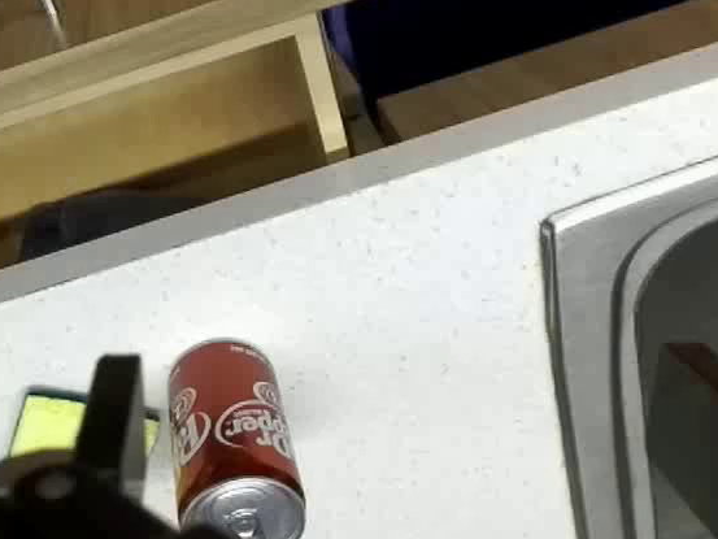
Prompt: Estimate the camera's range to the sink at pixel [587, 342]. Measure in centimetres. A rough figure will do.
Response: Maybe 54 cm.

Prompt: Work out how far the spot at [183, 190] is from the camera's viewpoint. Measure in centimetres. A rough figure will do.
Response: The spot at [183, 190] sits about 58 cm away.

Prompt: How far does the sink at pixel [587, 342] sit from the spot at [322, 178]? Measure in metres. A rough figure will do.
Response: About 0.17 m.

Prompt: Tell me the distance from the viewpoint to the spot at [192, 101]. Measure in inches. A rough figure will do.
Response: 23 in.

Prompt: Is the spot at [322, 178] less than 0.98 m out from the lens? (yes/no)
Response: yes

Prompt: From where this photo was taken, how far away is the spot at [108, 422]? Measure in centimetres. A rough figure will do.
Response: The spot at [108, 422] sits about 13 cm away.

